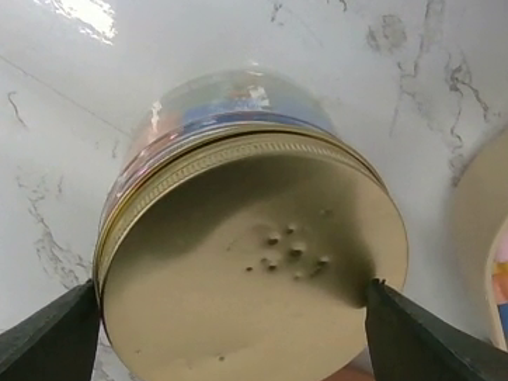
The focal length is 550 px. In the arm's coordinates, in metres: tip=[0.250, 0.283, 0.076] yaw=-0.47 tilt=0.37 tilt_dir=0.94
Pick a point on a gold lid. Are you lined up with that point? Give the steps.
Gold lid: at (239, 260)
Where the gripper would land: (231, 300)
Offset right in the picture ~ 0.001 m
Offset up in the picture ~ 0.017 m
Picture right, in the arm's axes = (cos(yaw), sin(yaw)) = (cos(-0.47), sin(-0.47)) = (0.892, -0.453)
Picture up, in the arm's axes = (-sin(yaw), cos(yaw)) = (0.453, 0.892)
Move = offset right * picture right + offset up * picture up = 0.001 * (0.892, -0.453) + 0.017 * (0.453, 0.892) = (0.009, 0.015) m
Goal = tip + move = (0.250, 0.283) + (0.009, 0.015) = (0.259, 0.298) m
Length of the move = sqrt(0.009**2 + 0.015**2) = 0.017 m
Lined up (within 0.02 m)? 0.017 < 0.02, so yes
